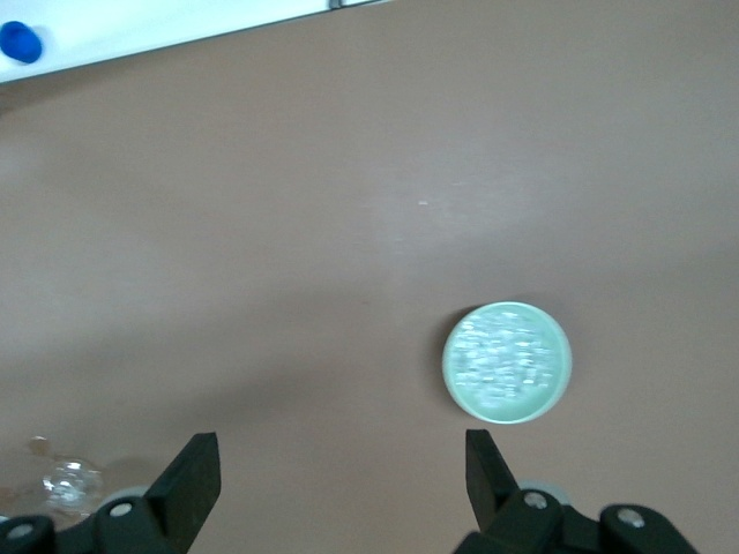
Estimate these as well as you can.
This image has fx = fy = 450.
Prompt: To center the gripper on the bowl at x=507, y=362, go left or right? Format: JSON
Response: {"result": "right"}

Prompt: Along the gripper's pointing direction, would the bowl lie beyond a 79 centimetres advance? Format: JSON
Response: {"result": false}

